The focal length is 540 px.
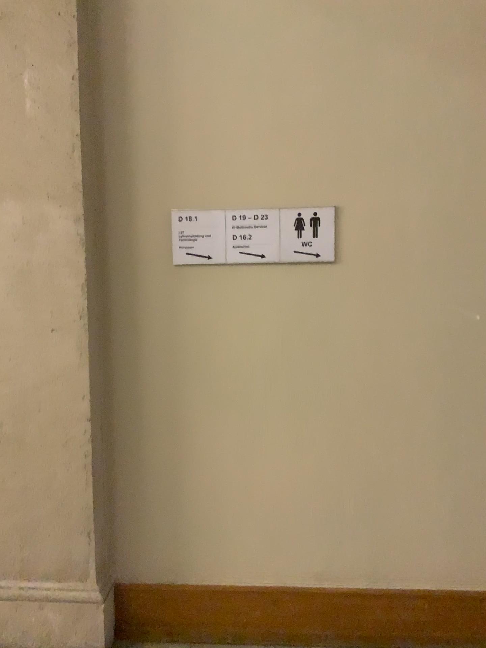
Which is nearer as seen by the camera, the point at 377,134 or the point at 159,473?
the point at 377,134

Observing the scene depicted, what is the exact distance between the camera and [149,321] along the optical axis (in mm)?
2154

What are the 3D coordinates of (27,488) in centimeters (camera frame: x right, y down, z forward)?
(-84, 67, 211)

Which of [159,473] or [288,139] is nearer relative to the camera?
[288,139]

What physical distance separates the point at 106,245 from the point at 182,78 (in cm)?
71

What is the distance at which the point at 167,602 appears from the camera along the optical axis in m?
2.21

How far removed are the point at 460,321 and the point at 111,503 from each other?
1.58 meters

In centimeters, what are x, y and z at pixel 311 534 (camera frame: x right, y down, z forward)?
(28, 88, 218)

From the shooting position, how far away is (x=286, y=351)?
213 centimetres

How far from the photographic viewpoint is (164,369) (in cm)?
217

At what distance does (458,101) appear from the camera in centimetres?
200

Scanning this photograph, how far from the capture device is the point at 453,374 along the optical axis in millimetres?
2082

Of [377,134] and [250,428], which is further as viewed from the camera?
[250,428]

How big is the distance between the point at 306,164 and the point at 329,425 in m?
1.02

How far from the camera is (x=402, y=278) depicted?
2.07 m

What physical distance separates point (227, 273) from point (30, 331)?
79 centimetres

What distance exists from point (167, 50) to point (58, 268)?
3.05 ft

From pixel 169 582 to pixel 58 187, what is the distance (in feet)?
5.40

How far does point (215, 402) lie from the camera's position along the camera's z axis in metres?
2.16

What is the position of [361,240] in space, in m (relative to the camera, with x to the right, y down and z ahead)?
(0.46, -0.29, 2.07)

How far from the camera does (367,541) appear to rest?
2166mm
